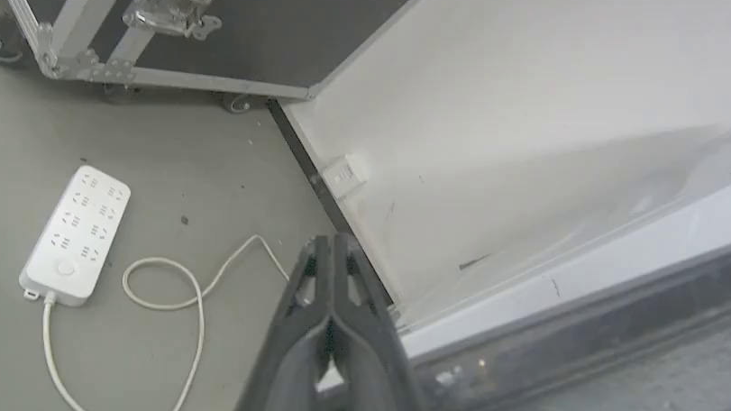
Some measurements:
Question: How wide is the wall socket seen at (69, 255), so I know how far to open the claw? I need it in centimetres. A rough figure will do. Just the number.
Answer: 10

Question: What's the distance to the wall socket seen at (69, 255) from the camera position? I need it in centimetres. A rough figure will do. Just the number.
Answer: 66

